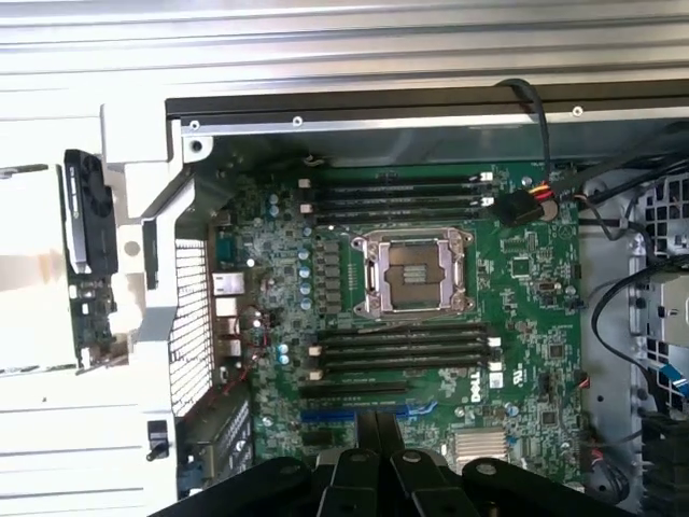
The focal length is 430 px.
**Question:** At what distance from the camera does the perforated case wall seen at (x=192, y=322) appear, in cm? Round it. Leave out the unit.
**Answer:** 29

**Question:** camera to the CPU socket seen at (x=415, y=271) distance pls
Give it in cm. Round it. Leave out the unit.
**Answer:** 36

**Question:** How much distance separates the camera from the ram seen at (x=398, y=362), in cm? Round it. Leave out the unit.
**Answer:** 36

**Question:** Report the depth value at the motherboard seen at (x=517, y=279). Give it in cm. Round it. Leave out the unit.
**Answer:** 36

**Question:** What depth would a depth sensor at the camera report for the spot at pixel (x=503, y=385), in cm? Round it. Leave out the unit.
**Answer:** 36

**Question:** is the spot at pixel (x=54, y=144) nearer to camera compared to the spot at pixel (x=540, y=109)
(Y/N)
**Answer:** N

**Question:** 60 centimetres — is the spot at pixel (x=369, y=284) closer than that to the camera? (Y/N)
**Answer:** Y

